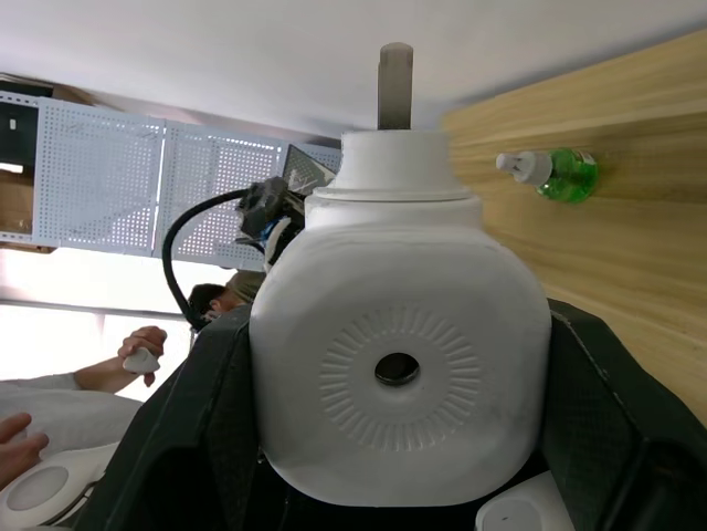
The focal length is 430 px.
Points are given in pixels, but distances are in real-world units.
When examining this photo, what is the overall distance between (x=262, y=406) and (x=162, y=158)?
138.6 centimetres

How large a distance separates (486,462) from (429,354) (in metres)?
0.025

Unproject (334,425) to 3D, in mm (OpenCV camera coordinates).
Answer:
(-4, 30, 81)

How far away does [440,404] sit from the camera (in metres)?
0.081

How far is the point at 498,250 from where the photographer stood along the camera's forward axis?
0.253 ft

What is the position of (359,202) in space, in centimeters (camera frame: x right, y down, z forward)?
(0.1, -1.1, 7.8)

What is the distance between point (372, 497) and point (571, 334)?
1.90 inches

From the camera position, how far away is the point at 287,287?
7.5cm

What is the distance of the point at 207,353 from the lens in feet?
0.238

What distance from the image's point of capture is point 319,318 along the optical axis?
0.245ft

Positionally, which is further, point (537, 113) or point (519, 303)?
point (537, 113)

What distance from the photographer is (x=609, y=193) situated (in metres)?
0.354

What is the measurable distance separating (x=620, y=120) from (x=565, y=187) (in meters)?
0.070

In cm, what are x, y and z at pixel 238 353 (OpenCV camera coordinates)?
(-2.0, 1.6, 7.5)

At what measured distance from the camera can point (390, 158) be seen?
78 mm

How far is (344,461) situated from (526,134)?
47.1cm

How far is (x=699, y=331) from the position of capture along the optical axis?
0.936 feet

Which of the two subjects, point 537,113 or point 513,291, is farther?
point 537,113

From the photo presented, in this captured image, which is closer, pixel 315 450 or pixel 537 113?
pixel 315 450

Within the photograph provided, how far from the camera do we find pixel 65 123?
1204 millimetres

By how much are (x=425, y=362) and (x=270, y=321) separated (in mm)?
29
